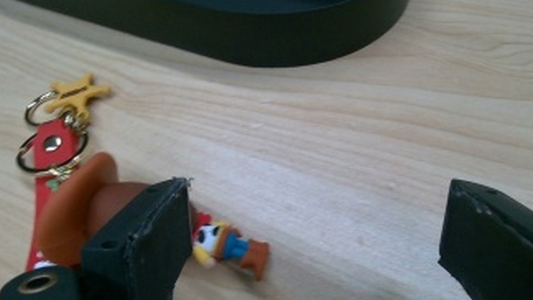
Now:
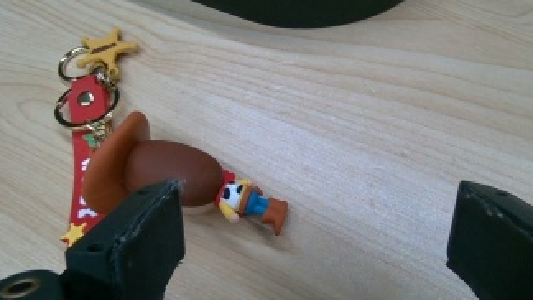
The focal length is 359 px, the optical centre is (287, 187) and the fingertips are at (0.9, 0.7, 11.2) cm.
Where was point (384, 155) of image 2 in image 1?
[369, 189]
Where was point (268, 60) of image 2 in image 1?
[245, 99]
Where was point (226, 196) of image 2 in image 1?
[200, 240]
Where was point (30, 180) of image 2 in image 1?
out of view
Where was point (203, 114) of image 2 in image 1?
[177, 155]
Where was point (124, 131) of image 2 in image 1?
[89, 169]
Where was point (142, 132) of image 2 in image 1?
[109, 173]
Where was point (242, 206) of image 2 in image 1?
[219, 250]
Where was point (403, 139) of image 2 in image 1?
[388, 172]
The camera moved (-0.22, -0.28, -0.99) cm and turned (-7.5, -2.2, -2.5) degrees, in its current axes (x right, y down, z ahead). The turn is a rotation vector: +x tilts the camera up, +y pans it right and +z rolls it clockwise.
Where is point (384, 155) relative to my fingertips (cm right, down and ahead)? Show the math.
In image 1: (369, 189)
Lens distortion: small
With the camera's turn undone = (369, 189) rotated by (7.5, 2.2, 2.5) degrees = (385, 146)
Shift in y = 146 - 155 = -9 px, too small to triangulate
Estimated depth ≈ 14.9 cm
Right of the camera = (x - centre x) * depth / focal length = (384 - 287) * 14.9 / 359 = 4.0 cm
Down from the camera = (y - centre y) * depth / focal length = (155 - 187) * 14.9 / 359 = -1.3 cm
Offset = (right, down, depth) - fingertips = (4.0, -1.3, 14.9) - (0.9, 0.7, 11.2) = (3.1, -2.0, 3.7) cm
Between the fingers? no
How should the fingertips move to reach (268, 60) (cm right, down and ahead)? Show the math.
In image 1: (245, 99)
Lens distortion: small
With the camera's turn undone = (245, 99) rotated by (7.5, 2.2, 2.5) degrees = (263, 46)
Shift in y = 46 - 60 = -14 px
Pixels from centre = 46 - 187 = -141 px
Depth = (focal length * move down - pixels from centre * move ahead) / shift = (359 * (-0.28) - (-141) * (-0.99)) / (-14) = (-100.52 - 139.59) / (-14) = -240.11 / (-14) = 17.2 cm
Right of the camera = (x - centre x) * depth / focal length = (268 - 287) * 17.2 / 359 = -0.9 cm
Down from the camera = (y - centre y) * depth / focal length = (60 - 187) * 17.2 / 359 = -6.1 cm
Offset = (right, down, depth) - fingertips = (-0.9, -6.1, 17.2) - (0.9, 0.7, 11.2) = (-1.8, -6.8, 6.0) cm
Between the fingers? no
